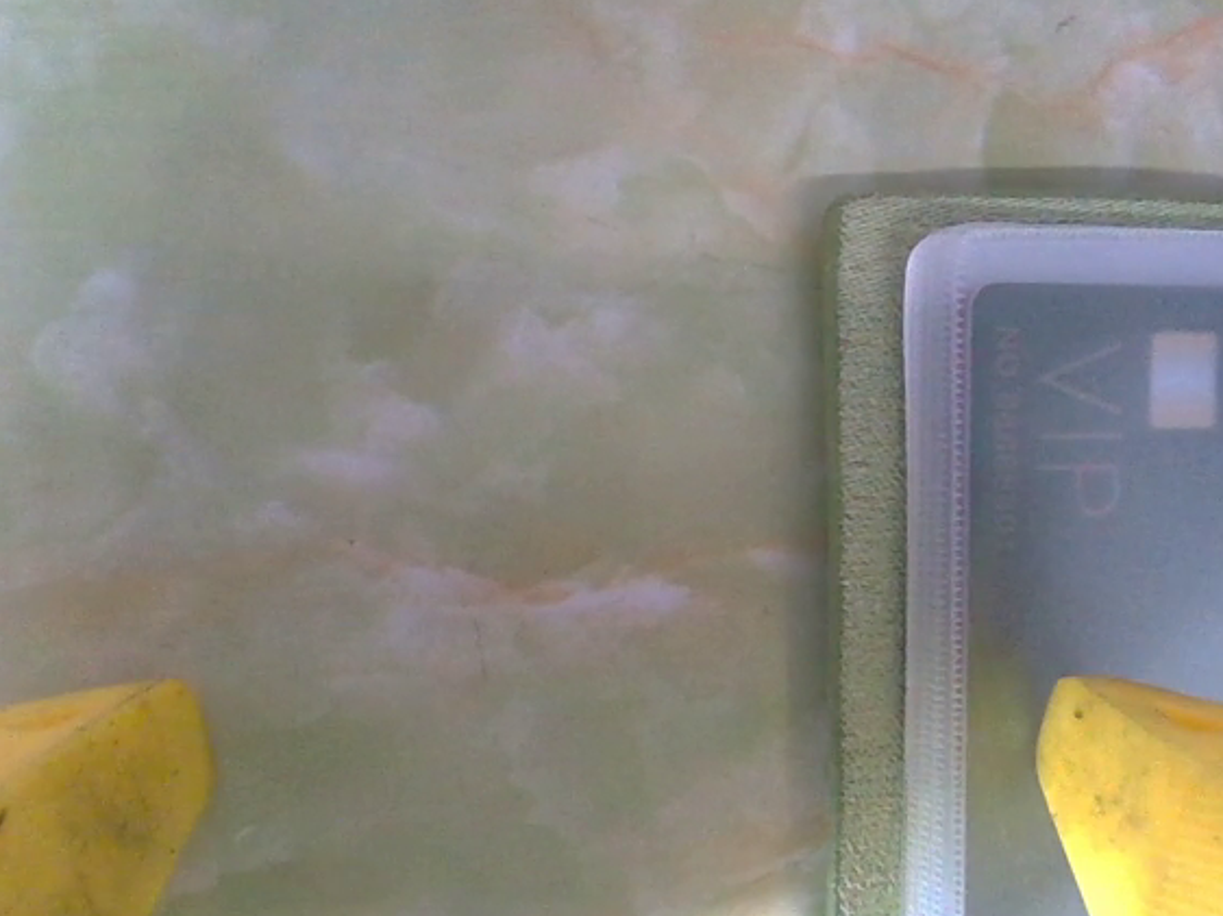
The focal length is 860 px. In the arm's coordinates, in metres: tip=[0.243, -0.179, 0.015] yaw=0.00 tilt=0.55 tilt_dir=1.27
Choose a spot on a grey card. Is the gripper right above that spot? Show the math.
Grey card: pixel (1150, 510)
Spot straight below the gripper: (607, 654)
Offset right in the image ≈ 0.061 m
Offset up in the image ≈ 0.018 m
Image right, in the arm's axes = (cos(yaw), sin(yaw)) = (cos(0.00), sin(0.00)) = (1.000, 0.000)
Image up, in the arm's axes = (-sin(yaw), cos(yaw)) = (0.000, 1.000)
Move = offset right × image right + offset up × image up = 0.061 × (1.000, 0.000) + 0.018 × (0.000, 1.000) = (0.061, 0.018) m
Target = tip + move = (0.243, -0.179) + (0.061, 0.018) = (0.304, -0.161) m
Distance to move = √(0.061² + 0.018²) = 0.064 m
Lined up (within 0.02 m)? 0.064 ≥ 0.02, so no
